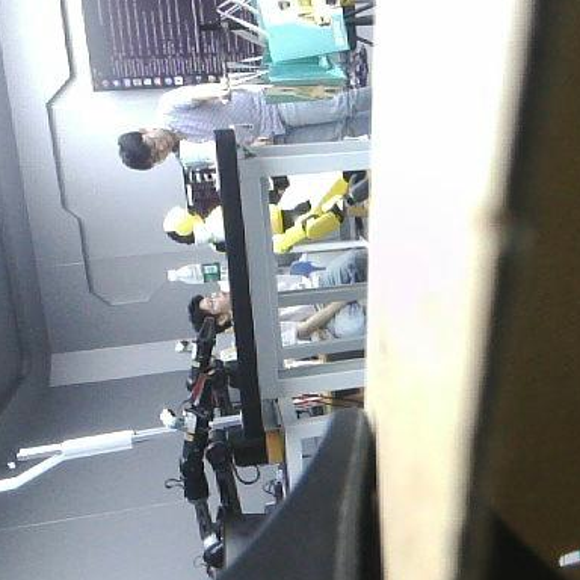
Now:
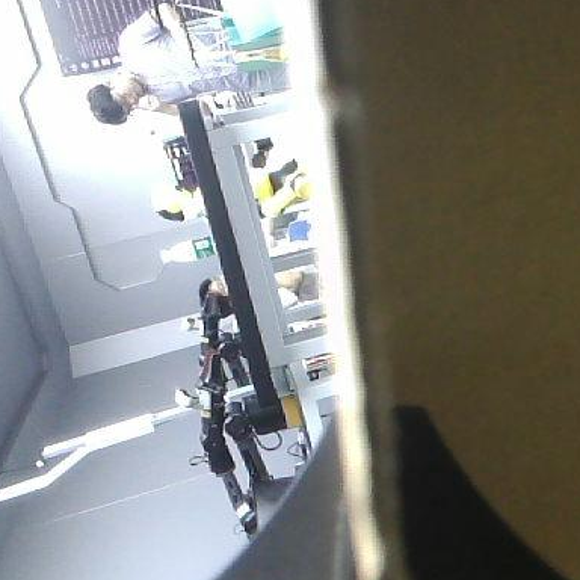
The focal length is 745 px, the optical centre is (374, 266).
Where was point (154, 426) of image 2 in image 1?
[134, 443]
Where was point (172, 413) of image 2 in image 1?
[154, 432]
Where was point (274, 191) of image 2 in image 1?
[284, 228]
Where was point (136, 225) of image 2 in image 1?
[141, 243]
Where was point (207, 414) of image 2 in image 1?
[190, 438]
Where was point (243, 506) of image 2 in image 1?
[211, 537]
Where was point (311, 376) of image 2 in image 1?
[298, 415]
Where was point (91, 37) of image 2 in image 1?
[127, 57]
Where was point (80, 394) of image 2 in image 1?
[56, 404]
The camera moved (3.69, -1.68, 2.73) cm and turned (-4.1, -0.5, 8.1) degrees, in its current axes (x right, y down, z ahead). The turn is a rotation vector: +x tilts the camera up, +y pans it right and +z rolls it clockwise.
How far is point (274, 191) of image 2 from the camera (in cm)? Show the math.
In image 1: (284, 228)
Lens distortion: small
Corrected for the turn = (284, 228) rotated by (4.1, 0.5, -8.1) degrees = (282, 187)
Shift in x = 282 − 274 = 8 px, too small to triangulate
Depth ≈ 343.2 cm
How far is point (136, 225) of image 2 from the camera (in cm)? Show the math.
In image 1: (141, 243)
Lens distortion: small
Corrected for the turn = (141, 243) rotated by (4.1, 0.5, -8.1) degrees = (143, 222)
Shift in x = 143 − 136 = 7 px, too small to triangulate
Depth ≈ 561.4 cm
